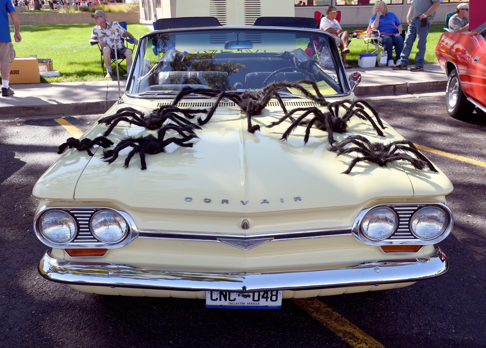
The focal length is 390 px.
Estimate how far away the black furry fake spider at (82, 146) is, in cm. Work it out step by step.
Opposite edges: (57, 147), (113, 144)
Physical size ≈ 34.3 cm
Size in the image = √((113 - 57)² + (147 - 144)²) = 56 px
Depth = focal length × physical size / size in the image = 390 × 34.3 / 56 = 238.9 cm
